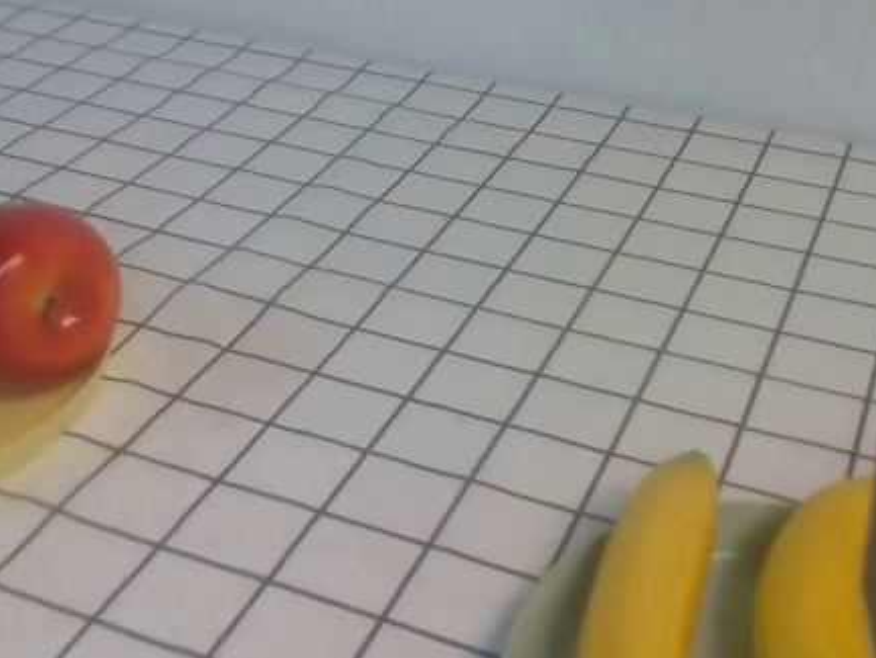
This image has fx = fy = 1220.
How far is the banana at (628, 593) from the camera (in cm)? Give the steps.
True size: about 3.7 cm
Opposite edges: (591, 589), (698, 603)
Apparent size = sqrt((698 - 591)^2 + (603 - 589)^2) = 108 px
Distance = focal length * true size / apparent size = 1220 * 3.7 / 108 = 41.8 cm
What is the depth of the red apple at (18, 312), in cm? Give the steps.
True size: about 8.1 cm
Opposite edges: (9, 387), (32, 203)
Apparent size = sqrt((32 - 9)^2 + (387 - 203)^2) = 185 px
Distance = focal length * true size / apparent size = 1220 * 8.1 / 185 = 53.4 cm
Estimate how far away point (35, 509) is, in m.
0.506
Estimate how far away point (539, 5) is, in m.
0.833
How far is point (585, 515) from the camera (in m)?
0.507
